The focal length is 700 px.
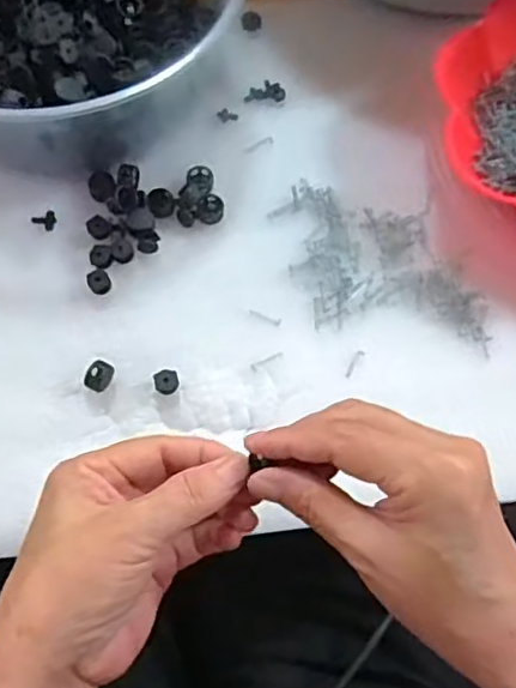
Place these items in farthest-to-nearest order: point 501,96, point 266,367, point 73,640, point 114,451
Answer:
point 501,96
point 266,367
point 114,451
point 73,640

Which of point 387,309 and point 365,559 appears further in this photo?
point 387,309

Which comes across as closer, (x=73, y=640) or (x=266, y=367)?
(x=73, y=640)

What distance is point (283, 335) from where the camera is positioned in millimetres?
426

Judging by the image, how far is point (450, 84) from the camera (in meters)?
0.453

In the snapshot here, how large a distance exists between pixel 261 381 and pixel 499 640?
0.198 m

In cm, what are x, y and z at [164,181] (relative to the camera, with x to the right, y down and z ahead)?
(-6.1, -10.5, 45.8)

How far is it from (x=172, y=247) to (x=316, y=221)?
0.095 meters

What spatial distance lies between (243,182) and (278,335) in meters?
0.111

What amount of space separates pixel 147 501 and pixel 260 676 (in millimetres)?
188

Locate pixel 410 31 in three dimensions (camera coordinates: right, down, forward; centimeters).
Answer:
(10.9, -22.4, 51.4)

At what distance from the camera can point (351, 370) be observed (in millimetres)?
419

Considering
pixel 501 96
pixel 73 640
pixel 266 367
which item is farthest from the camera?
pixel 501 96

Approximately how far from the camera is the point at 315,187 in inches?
18.22

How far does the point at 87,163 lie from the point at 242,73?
0.131m

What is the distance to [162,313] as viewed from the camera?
0.433 metres

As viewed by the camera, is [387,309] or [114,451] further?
[387,309]

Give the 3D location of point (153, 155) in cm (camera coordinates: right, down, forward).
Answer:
(-7.0, -12.5, 46.8)

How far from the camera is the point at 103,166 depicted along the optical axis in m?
0.464

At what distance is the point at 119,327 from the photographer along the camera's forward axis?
1.408ft

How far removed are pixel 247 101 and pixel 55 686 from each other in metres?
0.387

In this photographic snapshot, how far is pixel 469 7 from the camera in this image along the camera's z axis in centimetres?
47.4

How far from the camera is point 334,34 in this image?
0.517m
